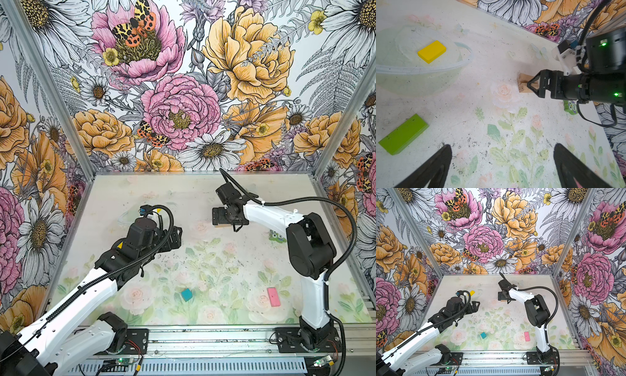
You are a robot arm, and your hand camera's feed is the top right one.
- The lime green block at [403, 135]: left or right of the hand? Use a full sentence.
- To grasp the lime green block at [403, 135], the jaws have to slide left.
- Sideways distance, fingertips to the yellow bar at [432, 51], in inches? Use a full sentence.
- The sideways correction needed to align the end effector with the yellow bar at [432, 51] is 7.1in left.
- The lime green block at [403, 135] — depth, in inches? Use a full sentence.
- The lime green block at [403, 135] appears at a camera distance of 7.2in.
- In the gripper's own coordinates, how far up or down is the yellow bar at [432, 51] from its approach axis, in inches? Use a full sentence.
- The TCP, moving up or down in the tool frame to center on the yellow bar at [432, 51], needs to go 2.0in up.
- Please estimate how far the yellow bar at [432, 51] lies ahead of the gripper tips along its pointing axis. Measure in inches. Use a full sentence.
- The remaining forward travel before the fingers are even with the yellow bar at [432, 51] is 8.9in.
